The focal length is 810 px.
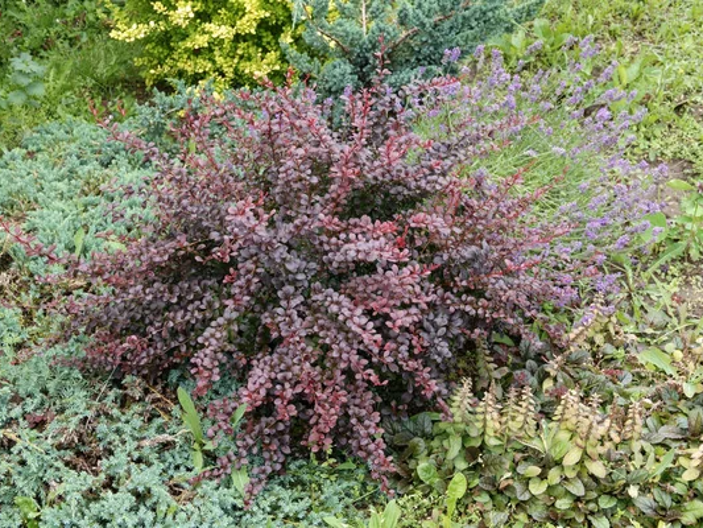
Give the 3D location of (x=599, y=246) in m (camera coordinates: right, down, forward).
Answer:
(1.25, -0.09, 4.09)

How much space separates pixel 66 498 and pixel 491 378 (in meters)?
1.69

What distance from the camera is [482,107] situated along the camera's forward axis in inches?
173

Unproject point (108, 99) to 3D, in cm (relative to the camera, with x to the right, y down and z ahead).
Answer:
(-148, -100, 491)

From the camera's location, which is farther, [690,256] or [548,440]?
[690,256]

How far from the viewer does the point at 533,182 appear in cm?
418

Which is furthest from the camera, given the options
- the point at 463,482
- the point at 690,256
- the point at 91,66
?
the point at 91,66

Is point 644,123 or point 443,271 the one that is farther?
point 644,123

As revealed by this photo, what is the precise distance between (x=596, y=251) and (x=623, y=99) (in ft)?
4.59

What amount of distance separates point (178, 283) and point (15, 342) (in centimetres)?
78

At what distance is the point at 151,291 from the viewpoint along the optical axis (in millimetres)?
3048

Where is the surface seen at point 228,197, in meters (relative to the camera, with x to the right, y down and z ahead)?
(-0.48, -0.26, 3.16)

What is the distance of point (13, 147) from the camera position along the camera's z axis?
14.5 ft

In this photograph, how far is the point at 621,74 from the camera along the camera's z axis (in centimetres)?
505

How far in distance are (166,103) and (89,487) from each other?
223 cm

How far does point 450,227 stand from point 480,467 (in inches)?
36.6

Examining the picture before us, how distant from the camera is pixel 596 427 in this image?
2.98 m

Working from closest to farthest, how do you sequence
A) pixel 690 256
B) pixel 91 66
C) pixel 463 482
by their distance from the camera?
pixel 463 482 → pixel 690 256 → pixel 91 66

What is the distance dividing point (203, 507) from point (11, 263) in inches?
64.4

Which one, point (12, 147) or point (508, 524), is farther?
point (12, 147)

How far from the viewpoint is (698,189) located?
4353 mm

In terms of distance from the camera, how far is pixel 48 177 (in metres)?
4.05

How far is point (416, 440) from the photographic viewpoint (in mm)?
3123
